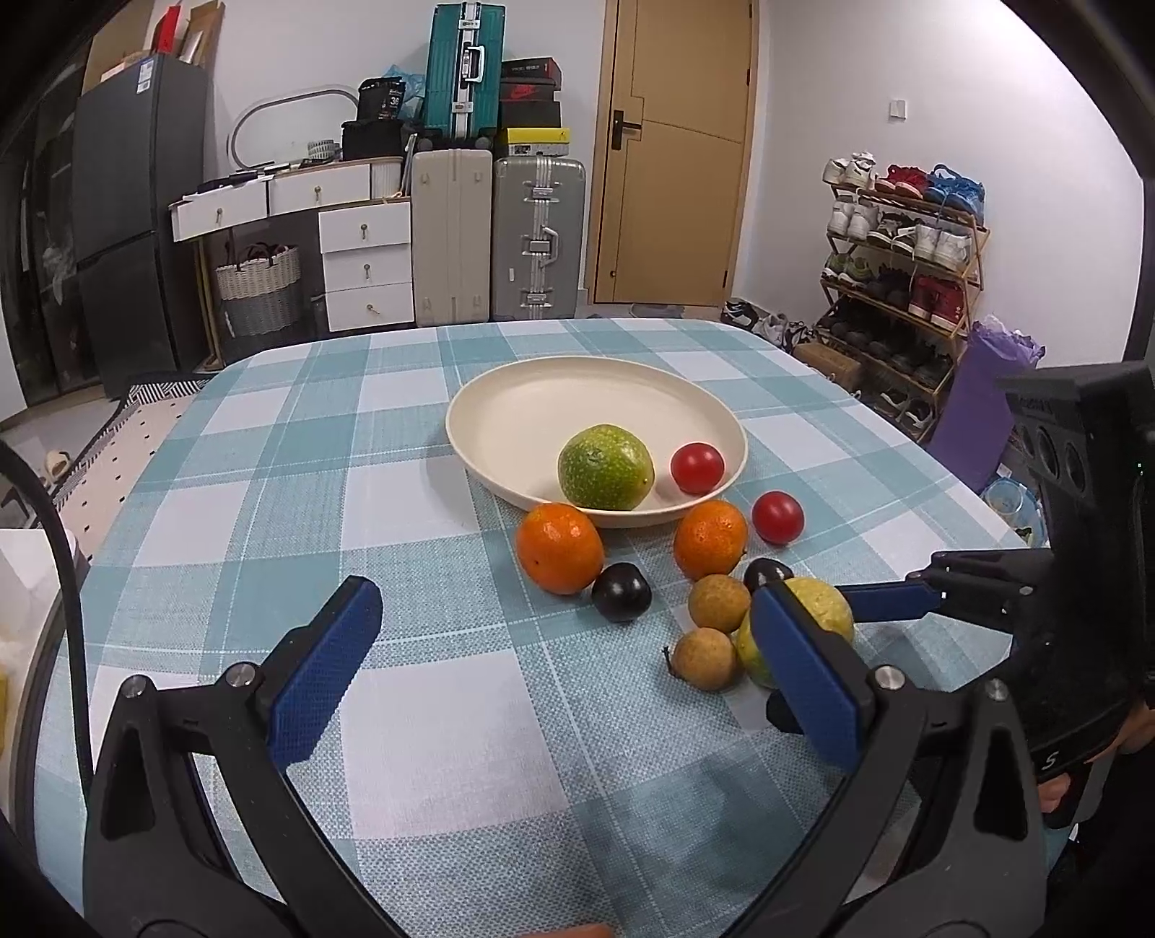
Q1. How far is the shoe rack at x=888, y=369 located from the green fruit at x=603, y=467? No need to be exact.
A1. 167 centimeters

Q2. Am I right that the green fruit at x=603, y=467 is wider than 2 centimeters?
A2. yes

Q3. i need the depth for the shoe rack at x=888, y=369
No need to be exact.
A3. 133 centimeters

Q4. How much distance separates the camera from the plate? No need to be exact.
A4. 32 centimeters

Q5. please estimate depth for the green fruit at x=603, y=467
No need to be exact.
A5. 21 centimeters

